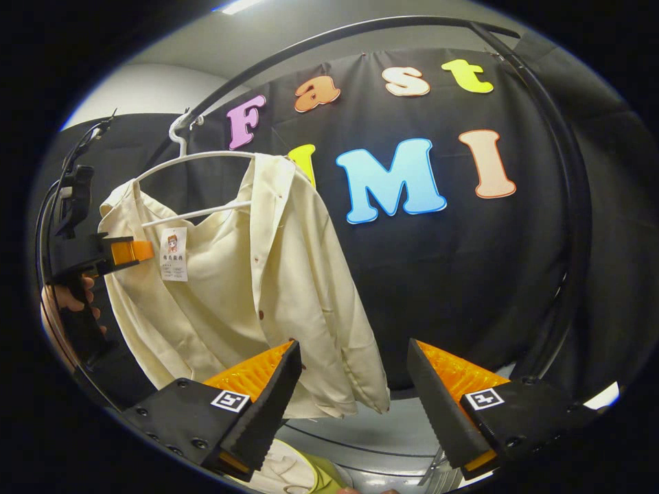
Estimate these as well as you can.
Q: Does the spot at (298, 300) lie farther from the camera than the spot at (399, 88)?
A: no
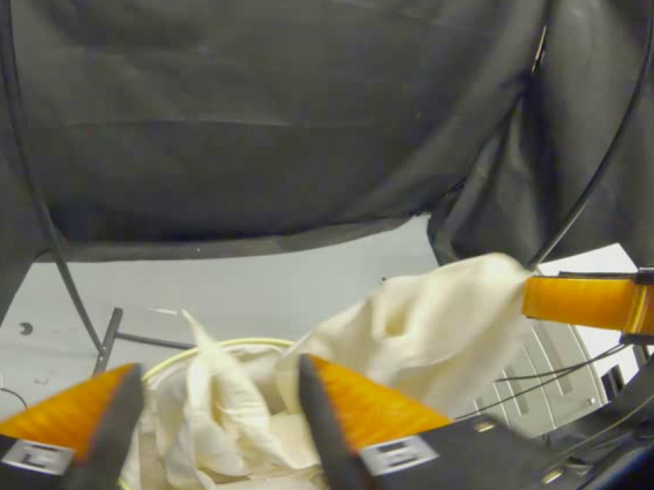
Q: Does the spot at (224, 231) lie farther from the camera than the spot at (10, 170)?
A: yes
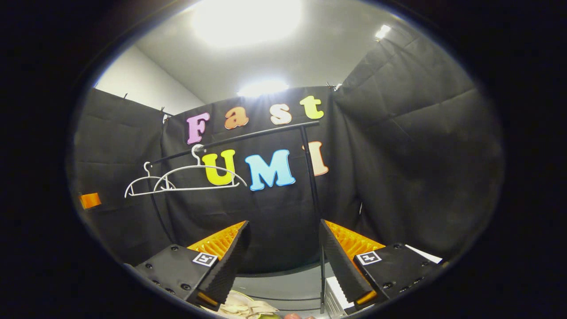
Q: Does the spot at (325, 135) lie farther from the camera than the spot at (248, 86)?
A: no
